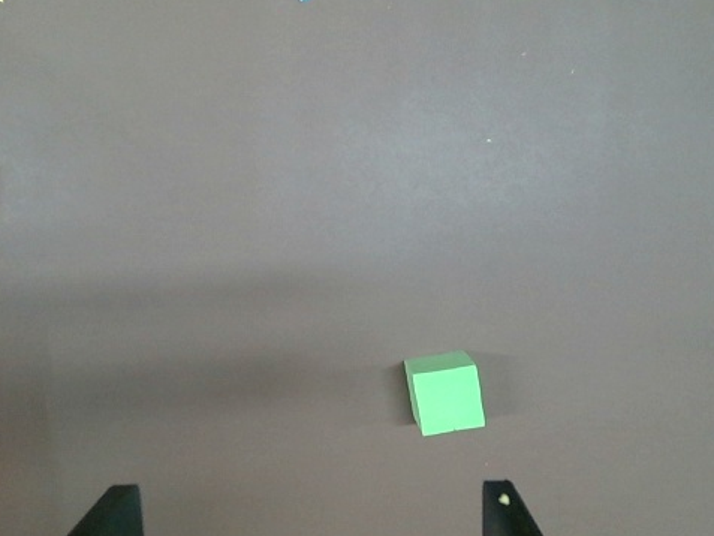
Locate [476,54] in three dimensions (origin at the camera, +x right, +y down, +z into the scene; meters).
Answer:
(0.115, -0.205, 0.559)

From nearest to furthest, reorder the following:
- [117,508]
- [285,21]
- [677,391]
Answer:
[117,508] < [285,21] < [677,391]

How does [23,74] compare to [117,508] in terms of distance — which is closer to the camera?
[117,508]

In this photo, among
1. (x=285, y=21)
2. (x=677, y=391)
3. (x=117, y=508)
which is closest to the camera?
(x=117, y=508)

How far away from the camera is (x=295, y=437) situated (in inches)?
23.29

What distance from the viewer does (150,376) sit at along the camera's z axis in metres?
0.584

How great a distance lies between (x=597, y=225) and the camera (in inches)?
22.63

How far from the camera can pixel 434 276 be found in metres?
0.578

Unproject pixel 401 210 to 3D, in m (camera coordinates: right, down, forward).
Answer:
(0.044, -0.056, 0.572)

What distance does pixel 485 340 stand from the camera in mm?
584

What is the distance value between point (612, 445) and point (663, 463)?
2.29 inches

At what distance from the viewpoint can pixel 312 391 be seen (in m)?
0.587

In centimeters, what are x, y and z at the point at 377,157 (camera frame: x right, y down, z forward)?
(2.0, -10.7, 56.7)

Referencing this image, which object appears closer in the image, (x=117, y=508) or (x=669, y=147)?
(x=117, y=508)

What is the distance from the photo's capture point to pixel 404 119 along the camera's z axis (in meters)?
0.564

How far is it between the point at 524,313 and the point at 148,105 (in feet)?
1.386

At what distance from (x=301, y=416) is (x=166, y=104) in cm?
33.7

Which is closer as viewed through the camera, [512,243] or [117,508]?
[117,508]

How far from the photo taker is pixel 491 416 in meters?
0.592

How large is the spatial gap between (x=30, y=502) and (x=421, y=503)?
410 millimetres

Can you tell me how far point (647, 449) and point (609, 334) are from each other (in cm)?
13.0

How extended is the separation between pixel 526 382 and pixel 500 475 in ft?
0.334

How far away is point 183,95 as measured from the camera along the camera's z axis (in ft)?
1.836
